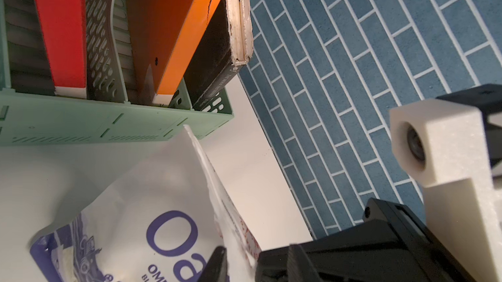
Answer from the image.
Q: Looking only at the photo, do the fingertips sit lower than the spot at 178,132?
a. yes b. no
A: a
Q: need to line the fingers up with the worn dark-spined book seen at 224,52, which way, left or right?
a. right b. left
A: b
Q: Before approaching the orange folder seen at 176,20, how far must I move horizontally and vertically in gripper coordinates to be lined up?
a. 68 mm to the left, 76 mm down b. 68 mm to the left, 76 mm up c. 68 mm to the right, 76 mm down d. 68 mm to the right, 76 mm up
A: b
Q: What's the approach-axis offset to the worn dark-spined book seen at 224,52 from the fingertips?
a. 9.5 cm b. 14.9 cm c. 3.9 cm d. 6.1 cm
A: b
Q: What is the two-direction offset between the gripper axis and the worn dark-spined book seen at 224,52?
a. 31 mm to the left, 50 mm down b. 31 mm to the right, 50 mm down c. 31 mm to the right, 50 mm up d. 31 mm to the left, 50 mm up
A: d
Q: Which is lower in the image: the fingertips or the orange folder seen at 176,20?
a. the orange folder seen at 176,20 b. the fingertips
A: b
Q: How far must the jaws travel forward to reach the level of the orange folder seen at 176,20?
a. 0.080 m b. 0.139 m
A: b
